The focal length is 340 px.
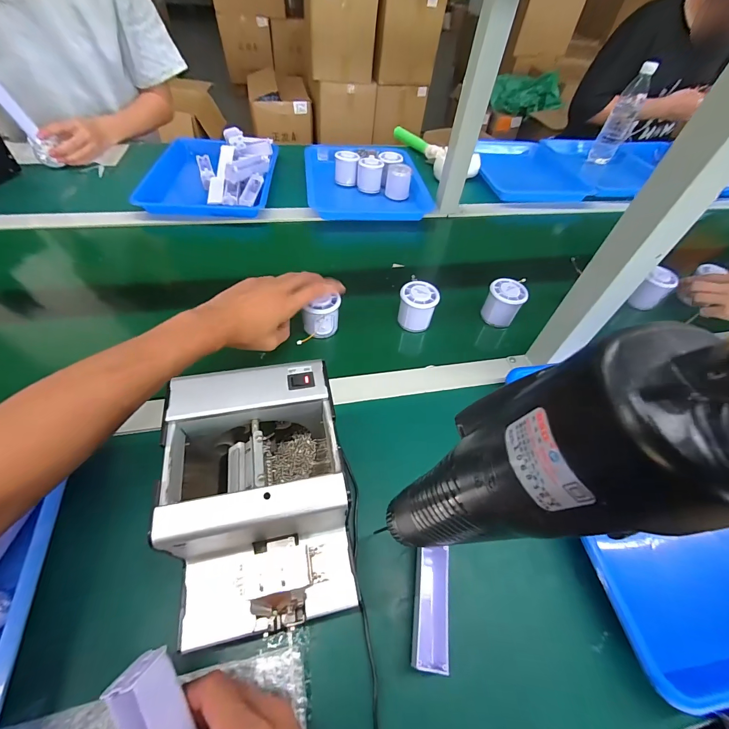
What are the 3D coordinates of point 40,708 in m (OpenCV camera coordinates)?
(-0.245, 0.260, 0.256)

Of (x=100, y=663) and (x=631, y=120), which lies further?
(x=631, y=120)

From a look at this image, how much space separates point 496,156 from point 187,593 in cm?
131.0

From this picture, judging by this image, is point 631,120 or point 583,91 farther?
point 583,91

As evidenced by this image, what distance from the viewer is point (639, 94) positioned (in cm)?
97.7

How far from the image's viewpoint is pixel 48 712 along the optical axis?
25.8 cm

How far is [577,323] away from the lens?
16.20 inches

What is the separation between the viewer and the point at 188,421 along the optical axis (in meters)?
0.260

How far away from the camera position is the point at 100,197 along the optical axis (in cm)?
77.4

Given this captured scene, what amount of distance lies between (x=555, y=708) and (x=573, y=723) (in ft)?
0.048

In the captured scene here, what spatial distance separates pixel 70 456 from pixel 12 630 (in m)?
0.140

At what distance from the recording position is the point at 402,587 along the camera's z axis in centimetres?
32.3

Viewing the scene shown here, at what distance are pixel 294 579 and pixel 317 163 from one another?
920 mm

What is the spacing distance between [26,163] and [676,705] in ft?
4.230

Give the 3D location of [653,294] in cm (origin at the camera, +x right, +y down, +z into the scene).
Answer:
(51.2, -12.4, 60.1)

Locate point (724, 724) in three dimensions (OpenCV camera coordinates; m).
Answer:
(0.296, 0.296, 0.279)

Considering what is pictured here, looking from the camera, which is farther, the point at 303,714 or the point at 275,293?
the point at 275,293

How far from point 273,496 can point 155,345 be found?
0.677 feet

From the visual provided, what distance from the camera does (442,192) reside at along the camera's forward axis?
0.734 meters

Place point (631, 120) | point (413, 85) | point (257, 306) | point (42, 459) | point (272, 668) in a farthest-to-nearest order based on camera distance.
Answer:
point (413, 85) → point (631, 120) → point (257, 306) → point (272, 668) → point (42, 459)

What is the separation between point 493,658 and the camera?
0.314 m

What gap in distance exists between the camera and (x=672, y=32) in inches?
45.83

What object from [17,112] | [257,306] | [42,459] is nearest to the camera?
[42,459]
